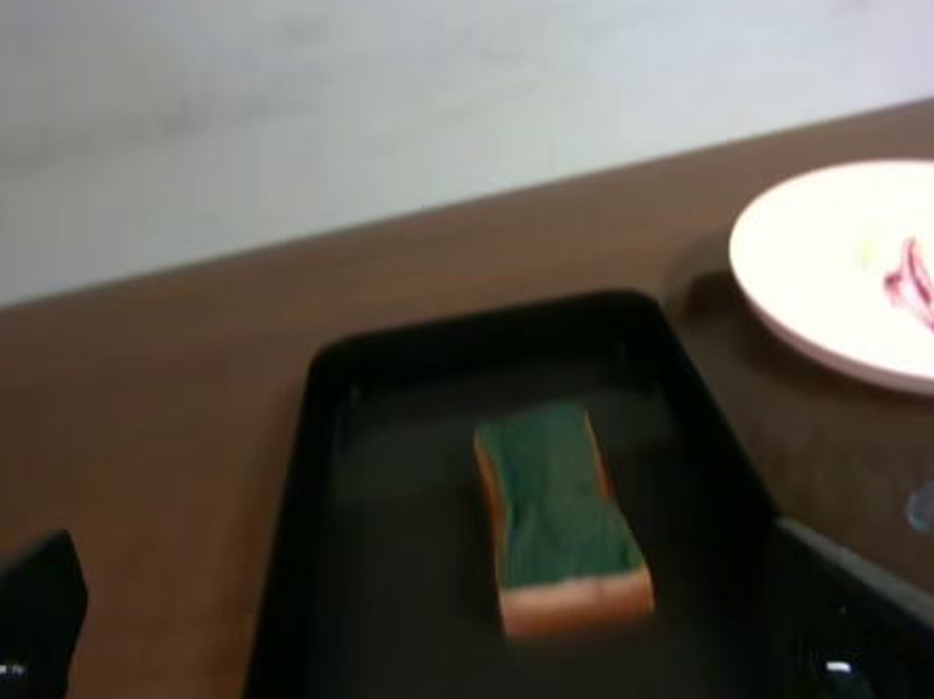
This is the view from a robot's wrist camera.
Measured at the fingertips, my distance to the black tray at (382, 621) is 7.9 inches.
